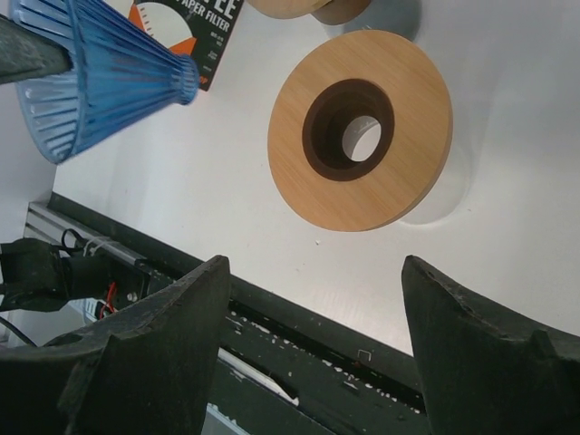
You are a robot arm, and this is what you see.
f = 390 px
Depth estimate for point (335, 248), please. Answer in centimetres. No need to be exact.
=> 40 cm
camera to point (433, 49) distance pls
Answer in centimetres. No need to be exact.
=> 35 cm
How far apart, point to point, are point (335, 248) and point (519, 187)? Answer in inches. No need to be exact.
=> 7 in
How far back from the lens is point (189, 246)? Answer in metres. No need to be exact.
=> 0.53 m
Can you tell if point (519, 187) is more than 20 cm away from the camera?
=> Yes
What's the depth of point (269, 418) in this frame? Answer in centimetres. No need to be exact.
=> 43 cm
